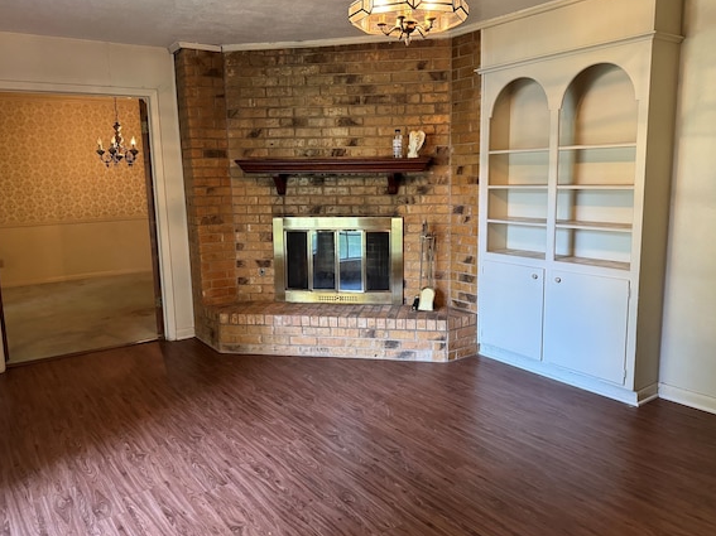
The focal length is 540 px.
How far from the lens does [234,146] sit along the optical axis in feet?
14.7

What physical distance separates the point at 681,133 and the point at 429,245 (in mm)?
1852

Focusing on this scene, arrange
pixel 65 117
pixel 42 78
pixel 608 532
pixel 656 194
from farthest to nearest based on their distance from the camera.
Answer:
pixel 65 117
pixel 42 78
pixel 656 194
pixel 608 532

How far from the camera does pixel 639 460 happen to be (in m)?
2.65

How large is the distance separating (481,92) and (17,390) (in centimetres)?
387

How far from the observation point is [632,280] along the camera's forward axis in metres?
3.17

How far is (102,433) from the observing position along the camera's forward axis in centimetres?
303

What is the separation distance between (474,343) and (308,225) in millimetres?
1646

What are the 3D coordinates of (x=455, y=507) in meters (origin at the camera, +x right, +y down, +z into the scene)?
(0.41, 1.02, 2.30)

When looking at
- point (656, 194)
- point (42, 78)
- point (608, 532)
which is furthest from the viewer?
point (42, 78)

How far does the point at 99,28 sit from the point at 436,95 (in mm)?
2465

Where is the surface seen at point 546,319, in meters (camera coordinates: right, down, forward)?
(1.28, 0.35, 3.67)

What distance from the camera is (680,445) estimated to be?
2789mm

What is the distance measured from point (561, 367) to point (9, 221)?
22.8 ft

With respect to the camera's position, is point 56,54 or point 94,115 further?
point 94,115

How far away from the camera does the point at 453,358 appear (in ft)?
13.4

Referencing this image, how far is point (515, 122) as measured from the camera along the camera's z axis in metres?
3.99

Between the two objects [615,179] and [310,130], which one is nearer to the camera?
[615,179]

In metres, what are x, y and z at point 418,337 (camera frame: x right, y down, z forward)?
(0.46, 0.52, 4.05)

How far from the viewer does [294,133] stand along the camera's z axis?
4.37 metres

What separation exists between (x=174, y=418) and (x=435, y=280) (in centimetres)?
221

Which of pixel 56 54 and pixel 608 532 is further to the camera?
pixel 56 54

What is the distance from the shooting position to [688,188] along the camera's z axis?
313cm
